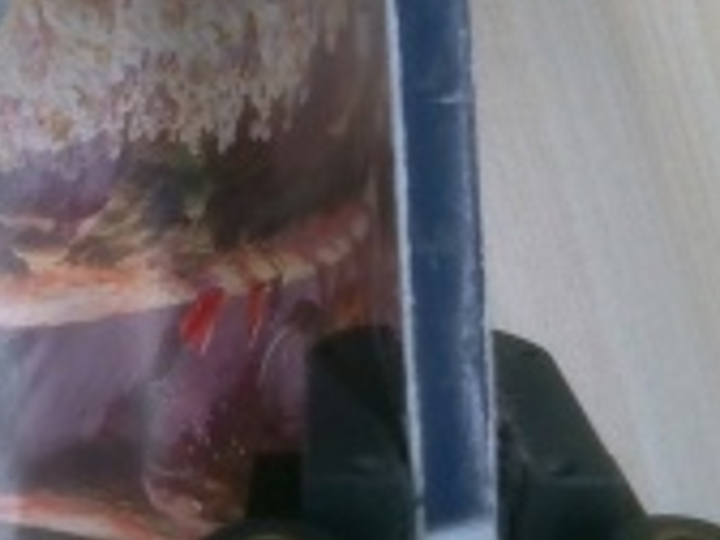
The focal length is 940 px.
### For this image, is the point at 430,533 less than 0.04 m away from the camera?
no

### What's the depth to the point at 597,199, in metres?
0.19

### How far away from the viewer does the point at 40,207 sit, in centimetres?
18

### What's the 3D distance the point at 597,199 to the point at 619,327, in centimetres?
3

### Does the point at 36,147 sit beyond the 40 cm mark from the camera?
no

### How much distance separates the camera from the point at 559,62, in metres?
0.20

